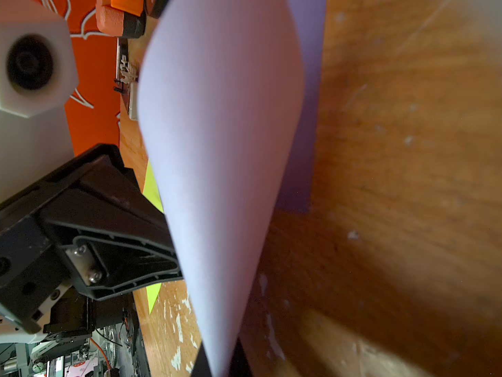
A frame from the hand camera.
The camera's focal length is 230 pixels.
- Depth reading at the purple paper at (298, 177)?
- approx. 8.9 centimetres
- Should the TCP slide left or right to align with the purple paper at (298, 177)?
- right
